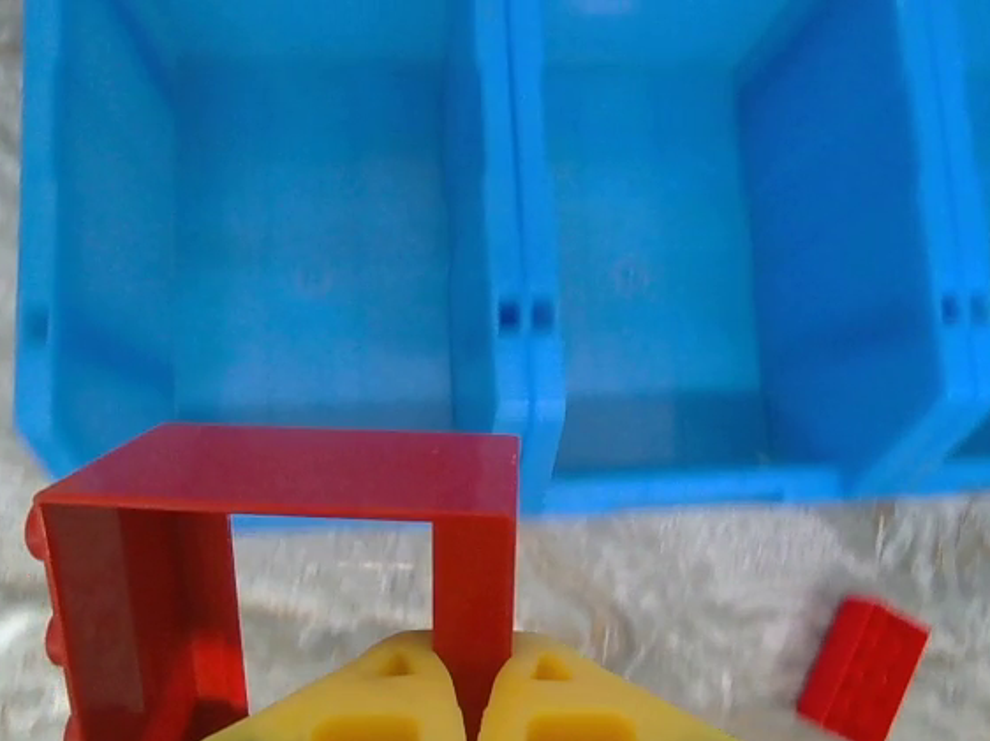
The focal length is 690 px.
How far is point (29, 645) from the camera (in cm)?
29.4
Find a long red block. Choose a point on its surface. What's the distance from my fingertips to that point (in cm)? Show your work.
Where the fingertips would meet: pixel (471, 679), depth: about 9.3 cm
Long red block: pixel (869, 655), depth: about 30.9 cm
Forward = object depth - fingertip depth = 30.9 - 9.3 = 21.6 cm
Right of the fingertips: about 18.3 cm
Down from the fingertips: about 7.1 cm
Straight-line distance = sqrt(forward^2 + right^2 + down^2) = sqrt(21.6^2 + 18.3^2 + 7.1^2) = 29.2 cm
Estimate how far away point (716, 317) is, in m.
0.338
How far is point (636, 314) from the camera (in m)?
0.334
